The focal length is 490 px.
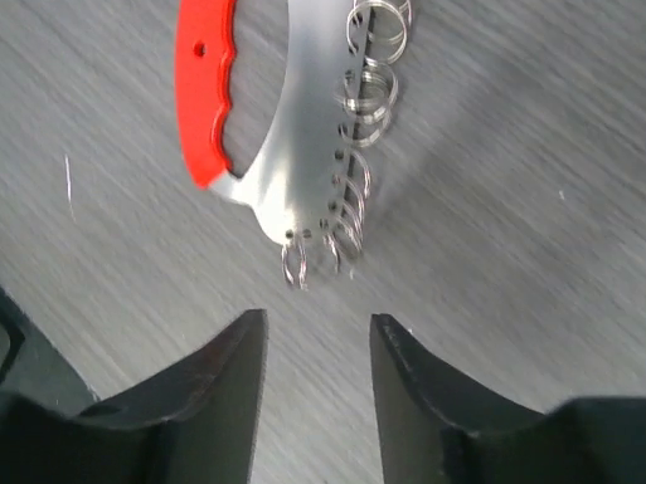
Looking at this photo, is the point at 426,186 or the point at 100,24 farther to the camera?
the point at 100,24

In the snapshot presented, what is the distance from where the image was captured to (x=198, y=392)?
8.2cm

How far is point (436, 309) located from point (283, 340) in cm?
7.4

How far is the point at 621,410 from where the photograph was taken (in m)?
0.033

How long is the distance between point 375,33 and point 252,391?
0.455 ft

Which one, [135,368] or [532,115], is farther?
[135,368]

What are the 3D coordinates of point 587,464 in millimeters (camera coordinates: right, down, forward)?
(18, 15, 32)

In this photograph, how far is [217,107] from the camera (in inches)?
8.49

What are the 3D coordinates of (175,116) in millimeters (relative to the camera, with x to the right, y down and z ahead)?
(-68, -58, 231)

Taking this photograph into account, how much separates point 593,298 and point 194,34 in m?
0.190

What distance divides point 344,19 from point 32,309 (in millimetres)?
253

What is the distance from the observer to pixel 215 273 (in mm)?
238

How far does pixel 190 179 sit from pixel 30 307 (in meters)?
0.153

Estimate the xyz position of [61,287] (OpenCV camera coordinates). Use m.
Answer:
(-0.153, 0.027, 0.287)

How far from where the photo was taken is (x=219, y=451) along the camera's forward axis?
0.276 feet

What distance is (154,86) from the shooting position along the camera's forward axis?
23.4cm

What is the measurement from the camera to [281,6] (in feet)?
0.659

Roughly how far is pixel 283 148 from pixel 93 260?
0.444 feet

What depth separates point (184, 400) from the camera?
7.8cm

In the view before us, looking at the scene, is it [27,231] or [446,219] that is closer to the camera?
[446,219]

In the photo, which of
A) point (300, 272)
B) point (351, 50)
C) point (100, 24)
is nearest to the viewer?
point (351, 50)

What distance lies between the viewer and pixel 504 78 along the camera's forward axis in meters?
0.172

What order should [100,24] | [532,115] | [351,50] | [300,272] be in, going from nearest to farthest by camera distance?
1. [532,115]
2. [351,50]
3. [300,272]
4. [100,24]
